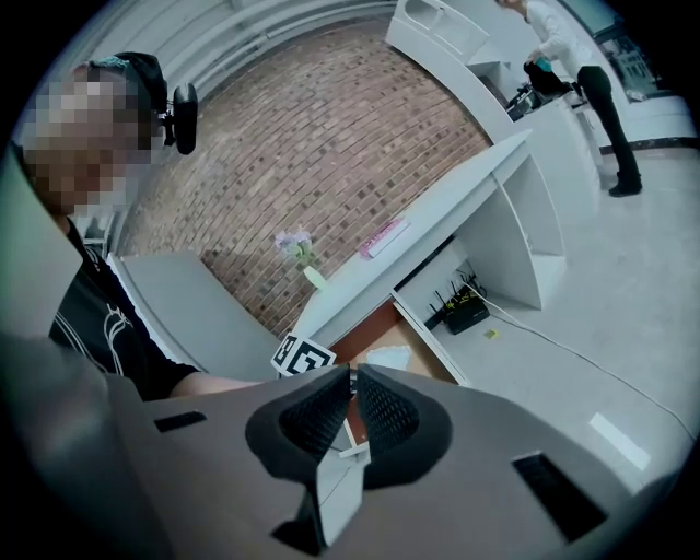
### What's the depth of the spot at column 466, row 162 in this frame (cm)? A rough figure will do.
72 cm.

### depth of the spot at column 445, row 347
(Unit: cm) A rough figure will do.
86 cm.

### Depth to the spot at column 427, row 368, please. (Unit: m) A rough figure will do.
0.42 m.

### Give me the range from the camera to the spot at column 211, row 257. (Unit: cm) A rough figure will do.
93 cm.

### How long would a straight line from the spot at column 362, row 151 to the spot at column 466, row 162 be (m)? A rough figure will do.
0.63 m.

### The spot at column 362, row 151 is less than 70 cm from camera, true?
No.

